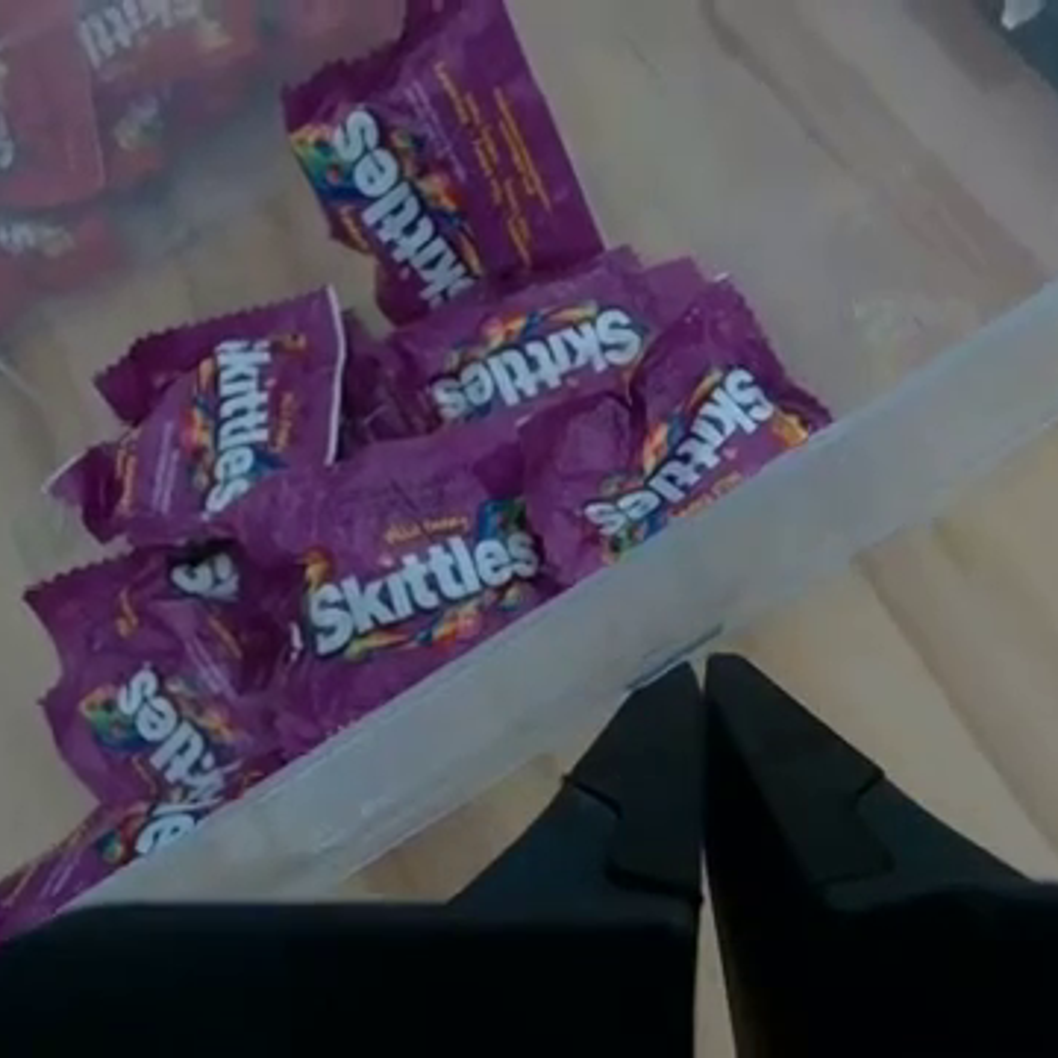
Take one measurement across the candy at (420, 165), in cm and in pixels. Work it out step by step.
Real size ≈ 5.8 cm
Edges: (325, 207), (547, 111)
Size in pixels = √((547 - 325)² + (207 - 111)²) = 242 px
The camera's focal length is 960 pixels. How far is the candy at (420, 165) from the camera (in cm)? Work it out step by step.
Distance from the camera = focal length × real size / size in pixels = 960 × 5.8 / 242 = 23.0 cm
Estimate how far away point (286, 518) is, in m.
0.21
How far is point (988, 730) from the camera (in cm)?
22.8
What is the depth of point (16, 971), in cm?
3.6
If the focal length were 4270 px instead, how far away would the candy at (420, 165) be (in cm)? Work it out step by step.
Distance from the camera = focal length × real size / size in pixels = 4270 × 5.8 / 242 = 102.3 cm
